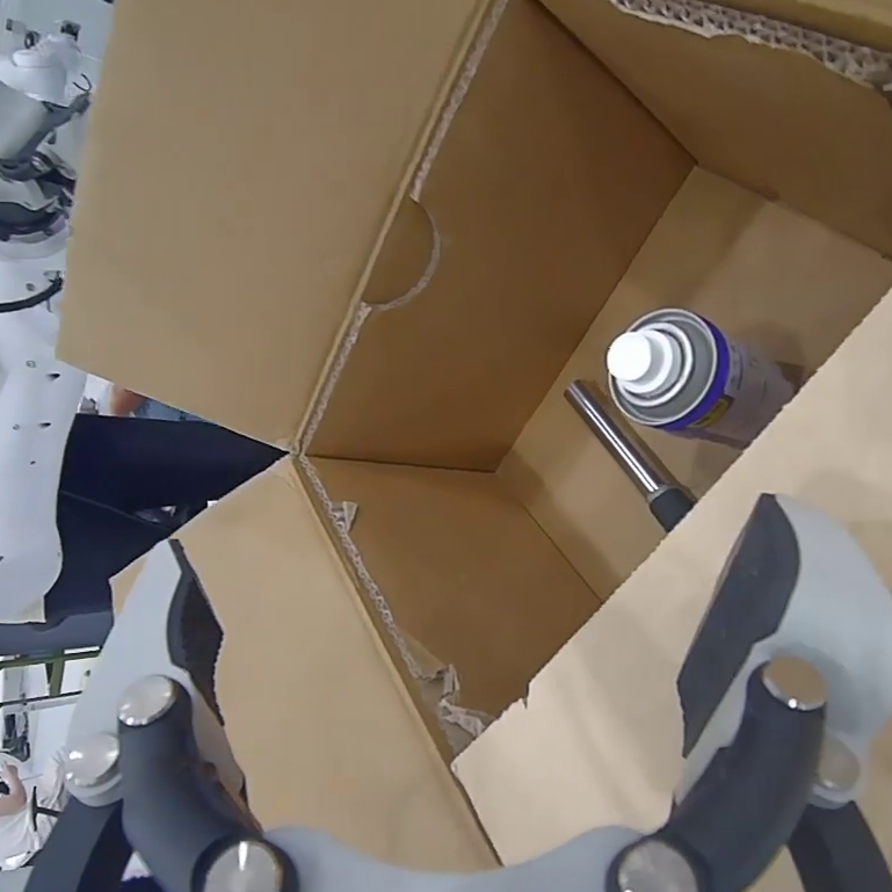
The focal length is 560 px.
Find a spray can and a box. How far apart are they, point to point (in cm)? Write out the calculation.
Spray can: at (677, 374), depth ≈ 18.6 cm
Box: at (435, 165), depth ≈ 23.6 cm
Offset in the image plane ≈ 13.3 cm
Depth offset = 23.6 − 18.6 = 5.0 cm
Distance = √(offset in the image plane² + depth offset²) = √(13.3² + 5.0²) = 14.2 cm
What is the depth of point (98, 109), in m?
0.204
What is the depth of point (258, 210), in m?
0.235
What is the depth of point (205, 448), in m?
0.967
